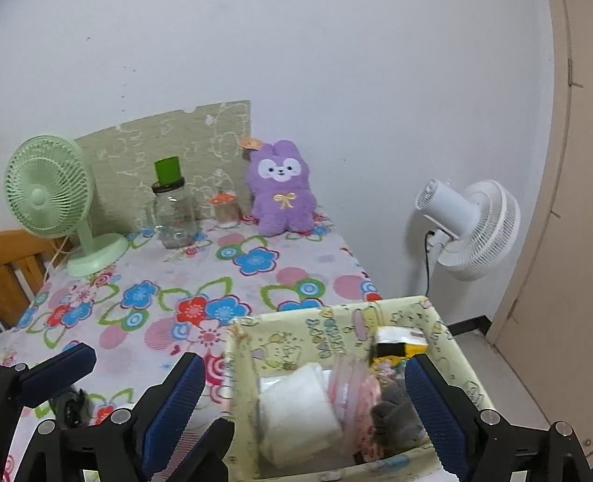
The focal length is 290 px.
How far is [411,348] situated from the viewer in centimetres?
23.6

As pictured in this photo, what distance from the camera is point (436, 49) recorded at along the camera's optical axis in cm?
59.7

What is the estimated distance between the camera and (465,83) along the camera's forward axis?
2.135 ft

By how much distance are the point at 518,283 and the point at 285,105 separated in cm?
113.7

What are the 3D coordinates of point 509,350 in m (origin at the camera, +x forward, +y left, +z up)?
(1.008, -1.001, -0.475)

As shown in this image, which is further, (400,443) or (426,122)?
(426,122)

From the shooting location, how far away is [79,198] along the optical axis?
0.431 metres

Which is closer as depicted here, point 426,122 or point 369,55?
point 369,55

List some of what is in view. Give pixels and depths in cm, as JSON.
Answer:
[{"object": "yellow fabric bin", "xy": [307, 477], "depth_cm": 12.6}]

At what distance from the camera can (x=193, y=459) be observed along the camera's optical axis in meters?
0.074

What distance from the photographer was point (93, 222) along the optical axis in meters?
0.643

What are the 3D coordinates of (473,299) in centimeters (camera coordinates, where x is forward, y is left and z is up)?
(111.2, -80.4, -24.3)

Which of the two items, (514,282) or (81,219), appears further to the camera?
(514,282)

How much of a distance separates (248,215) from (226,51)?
41.0cm

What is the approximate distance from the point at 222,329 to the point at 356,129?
0.570 metres

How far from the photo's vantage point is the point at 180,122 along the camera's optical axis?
1.962 feet

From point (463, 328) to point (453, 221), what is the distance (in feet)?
2.771

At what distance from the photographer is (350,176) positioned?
29.17 inches
